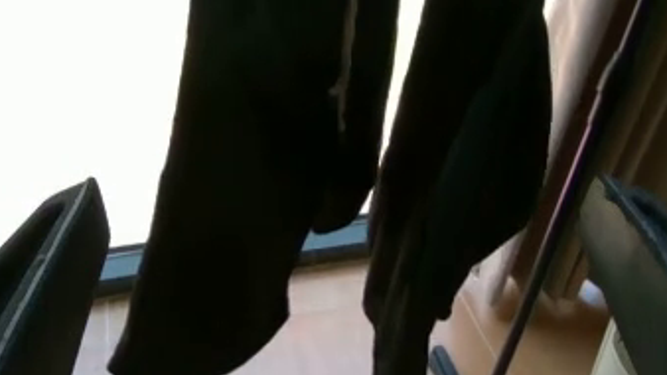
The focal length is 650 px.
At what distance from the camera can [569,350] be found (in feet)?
4.96

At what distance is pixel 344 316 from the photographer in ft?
5.03

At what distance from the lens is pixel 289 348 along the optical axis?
143.8 centimetres

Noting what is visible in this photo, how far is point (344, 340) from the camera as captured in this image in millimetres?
1477

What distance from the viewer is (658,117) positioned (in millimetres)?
1205

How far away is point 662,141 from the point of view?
125.3 cm

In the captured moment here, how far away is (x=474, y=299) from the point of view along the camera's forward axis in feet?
5.29
